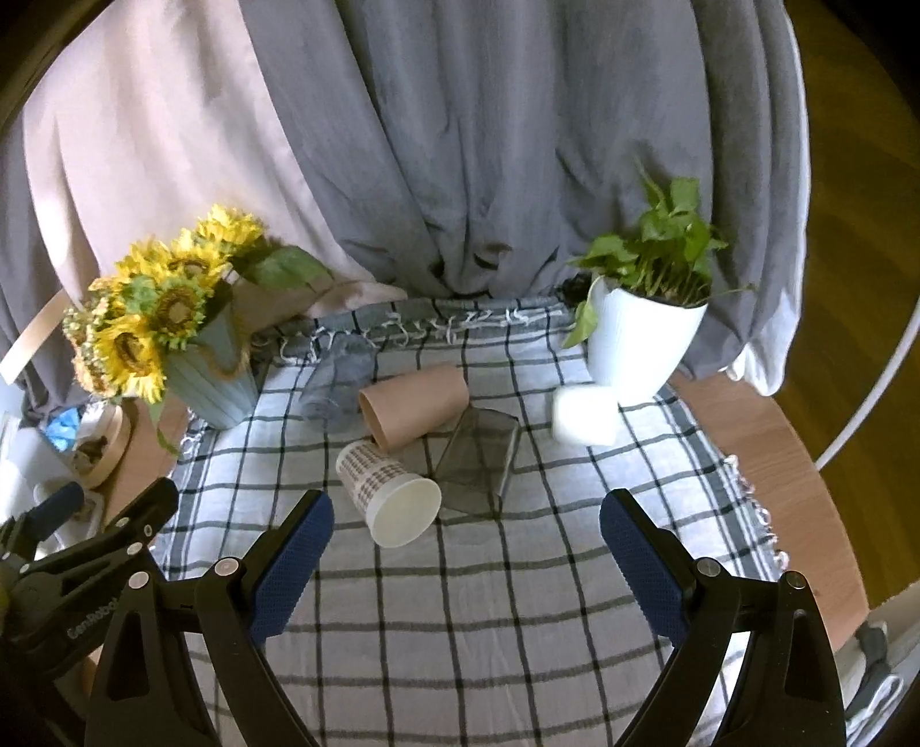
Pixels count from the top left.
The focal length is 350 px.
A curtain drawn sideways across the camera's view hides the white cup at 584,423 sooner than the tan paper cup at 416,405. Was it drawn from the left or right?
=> right
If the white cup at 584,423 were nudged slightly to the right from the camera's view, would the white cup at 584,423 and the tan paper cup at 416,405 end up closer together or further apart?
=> further apart
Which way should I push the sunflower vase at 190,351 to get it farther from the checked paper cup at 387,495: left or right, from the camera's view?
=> left
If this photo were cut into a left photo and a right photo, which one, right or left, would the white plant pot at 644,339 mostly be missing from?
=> left
